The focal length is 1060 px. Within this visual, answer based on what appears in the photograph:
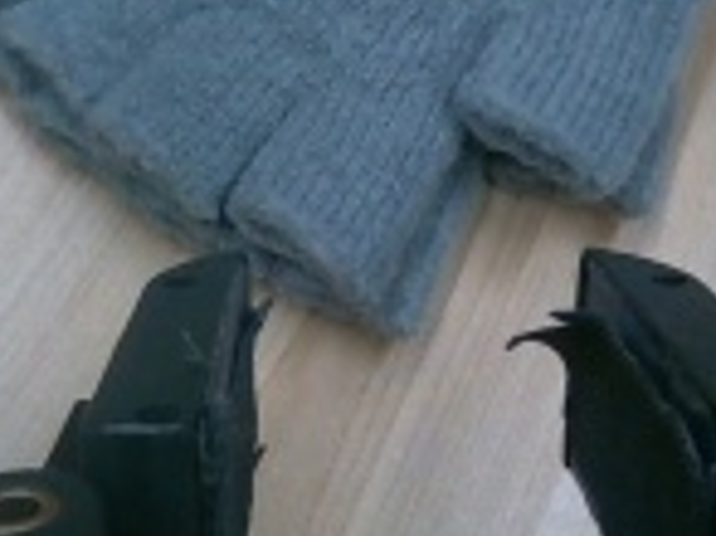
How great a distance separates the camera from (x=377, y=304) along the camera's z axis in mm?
161

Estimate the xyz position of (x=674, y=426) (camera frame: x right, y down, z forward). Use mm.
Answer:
(25, 12, 82)

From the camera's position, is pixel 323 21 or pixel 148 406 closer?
pixel 148 406

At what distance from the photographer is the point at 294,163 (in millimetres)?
166

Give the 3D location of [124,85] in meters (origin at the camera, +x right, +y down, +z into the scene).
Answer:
(-0.036, -0.028, 0.165)

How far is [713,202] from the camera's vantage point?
0.621 ft

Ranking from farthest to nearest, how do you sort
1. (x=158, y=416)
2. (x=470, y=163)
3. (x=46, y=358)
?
(x=470, y=163), (x=46, y=358), (x=158, y=416)

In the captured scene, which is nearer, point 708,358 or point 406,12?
point 708,358

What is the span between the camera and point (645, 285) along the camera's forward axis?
99mm

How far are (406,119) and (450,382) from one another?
1.72 inches

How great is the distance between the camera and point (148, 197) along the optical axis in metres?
0.165

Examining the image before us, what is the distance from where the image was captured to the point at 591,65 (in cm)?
17.6

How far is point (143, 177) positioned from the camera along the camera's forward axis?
16.4 centimetres

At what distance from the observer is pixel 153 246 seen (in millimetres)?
166

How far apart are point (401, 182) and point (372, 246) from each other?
0.042 feet

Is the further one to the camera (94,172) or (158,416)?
(94,172)

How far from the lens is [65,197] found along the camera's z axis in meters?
0.167

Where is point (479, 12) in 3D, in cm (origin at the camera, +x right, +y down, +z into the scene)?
(2.1, -4.3, 18.4)

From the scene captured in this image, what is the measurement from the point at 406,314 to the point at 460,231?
0.070 feet

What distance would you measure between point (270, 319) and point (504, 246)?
42 millimetres

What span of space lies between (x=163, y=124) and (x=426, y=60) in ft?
0.152

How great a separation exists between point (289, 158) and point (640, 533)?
0.093 metres

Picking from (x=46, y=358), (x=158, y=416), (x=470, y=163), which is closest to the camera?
(x=158, y=416)
